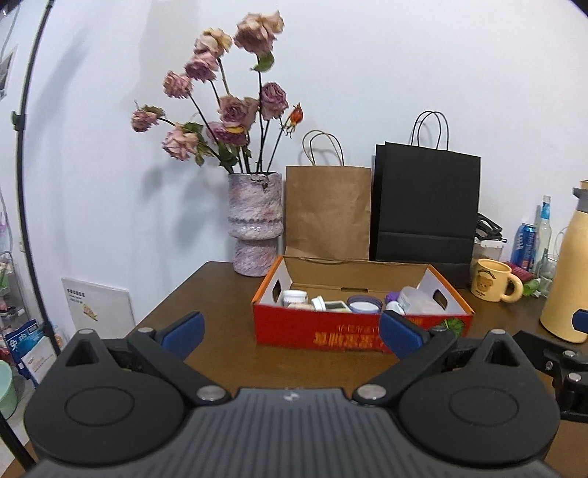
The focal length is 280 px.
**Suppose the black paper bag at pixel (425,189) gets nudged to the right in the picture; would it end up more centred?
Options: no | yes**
no

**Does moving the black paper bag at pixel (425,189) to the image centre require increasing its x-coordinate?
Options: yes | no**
no

